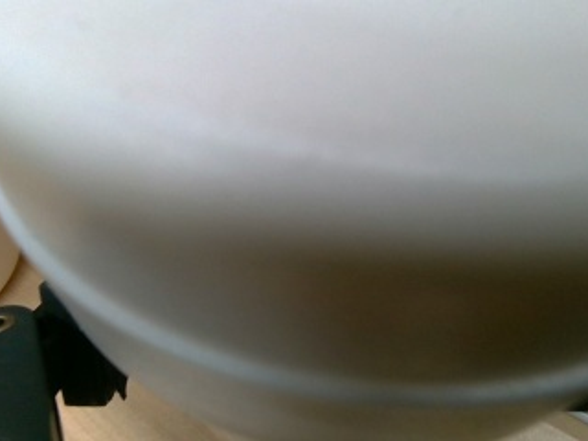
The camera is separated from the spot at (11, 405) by 50mm.
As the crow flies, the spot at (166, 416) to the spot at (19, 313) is 94mm.
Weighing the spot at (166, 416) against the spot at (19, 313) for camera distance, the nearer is the spot at (19, 313).
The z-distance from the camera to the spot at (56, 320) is 70mm.
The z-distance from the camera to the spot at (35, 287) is 175mm.
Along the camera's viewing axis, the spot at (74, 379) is 71mm out.
